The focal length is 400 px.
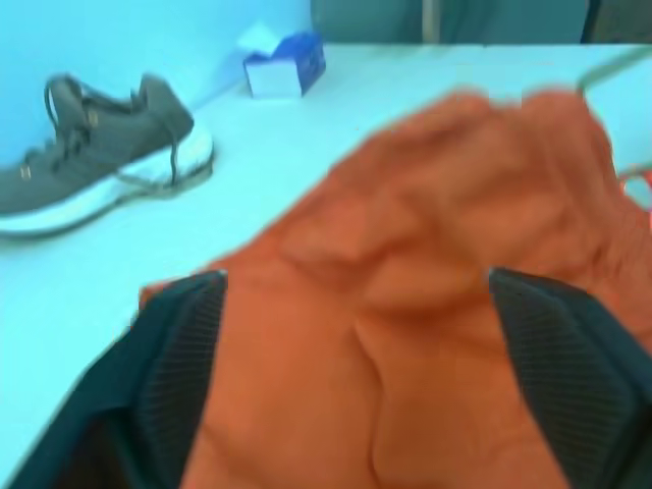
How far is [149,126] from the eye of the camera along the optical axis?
443 millimetres

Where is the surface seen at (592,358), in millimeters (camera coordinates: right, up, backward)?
(44, -19, -66)

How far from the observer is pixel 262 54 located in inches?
23.81

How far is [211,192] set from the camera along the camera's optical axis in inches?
16.63

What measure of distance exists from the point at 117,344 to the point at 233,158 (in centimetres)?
42.7

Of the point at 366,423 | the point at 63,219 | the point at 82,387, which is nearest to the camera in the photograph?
the point at 82,387

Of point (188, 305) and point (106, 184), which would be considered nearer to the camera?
point (188, 305)

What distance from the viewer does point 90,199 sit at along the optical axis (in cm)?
42.3

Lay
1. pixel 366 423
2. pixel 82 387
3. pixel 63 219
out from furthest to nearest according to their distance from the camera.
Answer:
pixel 63 219 > pixel 366 423 > pixel 82 387

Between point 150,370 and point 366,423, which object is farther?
point 366,423

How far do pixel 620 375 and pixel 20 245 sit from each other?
1.625 ft

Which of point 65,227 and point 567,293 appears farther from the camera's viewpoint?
point 65,227

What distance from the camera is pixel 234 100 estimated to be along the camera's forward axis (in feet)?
2.008

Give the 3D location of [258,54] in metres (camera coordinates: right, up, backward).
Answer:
(-0.103, 0.292, -0.607)

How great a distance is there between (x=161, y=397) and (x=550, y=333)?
0.072m

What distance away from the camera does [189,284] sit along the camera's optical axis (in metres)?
0.087

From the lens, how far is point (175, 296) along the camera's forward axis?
8.0 centimetres

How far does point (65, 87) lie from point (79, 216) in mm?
139

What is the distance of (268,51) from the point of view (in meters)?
0.602

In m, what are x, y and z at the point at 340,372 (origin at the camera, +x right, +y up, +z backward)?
(0.008, -0.066, -0.211)

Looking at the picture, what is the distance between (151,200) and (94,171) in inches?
2.66

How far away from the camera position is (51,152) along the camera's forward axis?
16.52 inches

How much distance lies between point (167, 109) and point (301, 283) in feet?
1.008
